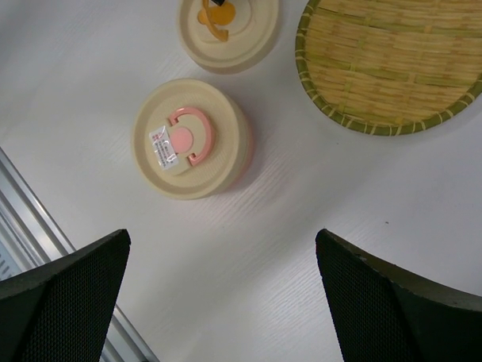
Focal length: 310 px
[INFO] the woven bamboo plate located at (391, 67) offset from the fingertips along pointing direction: 20.4 centimetres.
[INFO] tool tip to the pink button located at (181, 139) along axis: 14.8 centimetres.
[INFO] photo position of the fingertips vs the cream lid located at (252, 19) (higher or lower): Lower.
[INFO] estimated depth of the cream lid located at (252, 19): 32.9 centimetres.
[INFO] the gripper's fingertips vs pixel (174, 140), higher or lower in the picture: Lower.
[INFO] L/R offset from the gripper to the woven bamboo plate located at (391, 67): 16.3 centimetres right.
